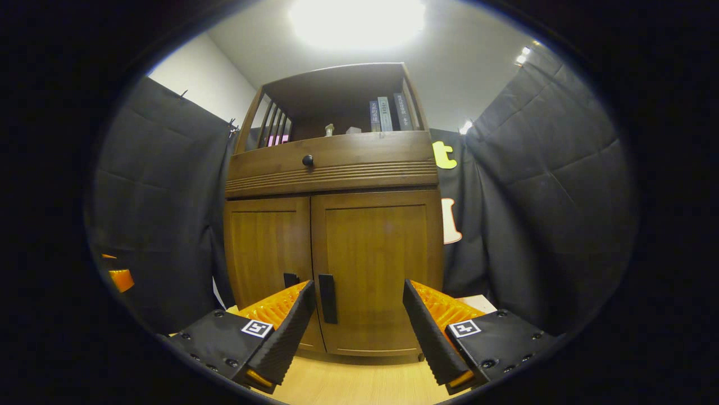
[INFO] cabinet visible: true
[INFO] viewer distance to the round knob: 388 millimeters
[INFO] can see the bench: false
